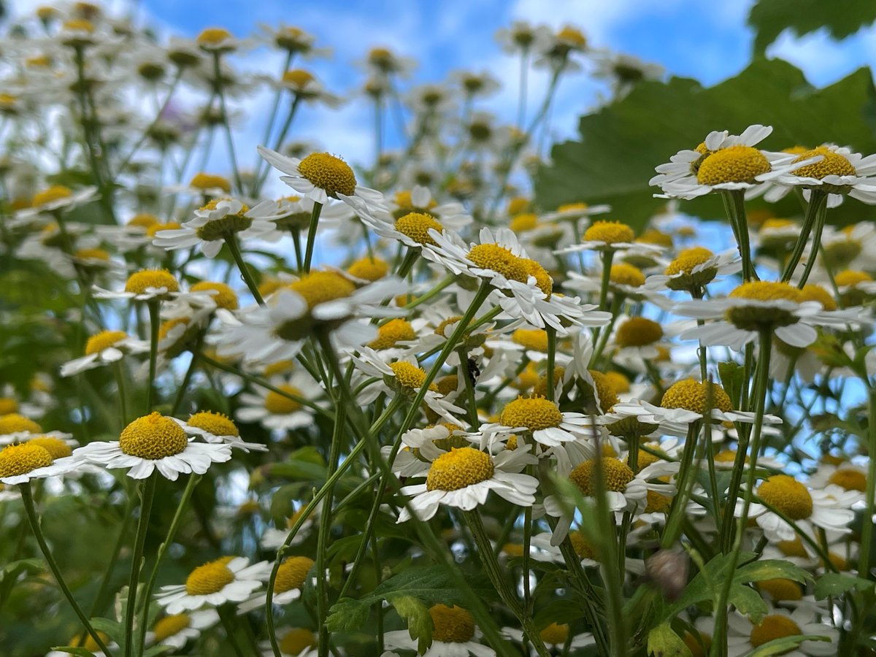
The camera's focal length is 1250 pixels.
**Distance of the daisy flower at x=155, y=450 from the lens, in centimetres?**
around 15.7cm

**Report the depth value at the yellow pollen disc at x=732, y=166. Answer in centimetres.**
around 15.4cm

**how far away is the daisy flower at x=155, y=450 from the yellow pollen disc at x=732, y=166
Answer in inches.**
around 3.2in

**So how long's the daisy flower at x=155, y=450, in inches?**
around 0.8in

